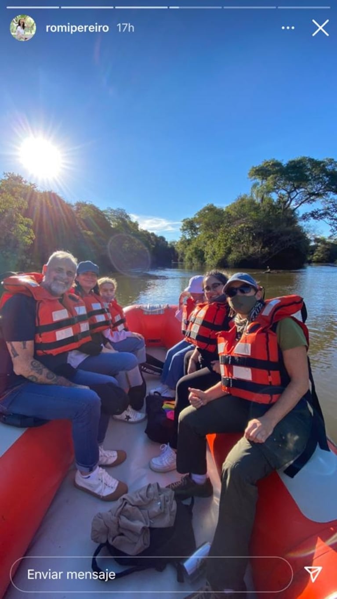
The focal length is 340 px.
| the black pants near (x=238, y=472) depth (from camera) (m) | 1.276 |
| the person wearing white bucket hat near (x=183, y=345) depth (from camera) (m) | 2.817 |
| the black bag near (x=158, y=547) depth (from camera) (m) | 1.395 |
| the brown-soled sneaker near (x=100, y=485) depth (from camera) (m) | 1.705 |
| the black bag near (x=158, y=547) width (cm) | 25.0 |
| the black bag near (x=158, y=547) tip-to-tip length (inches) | 17.4 |
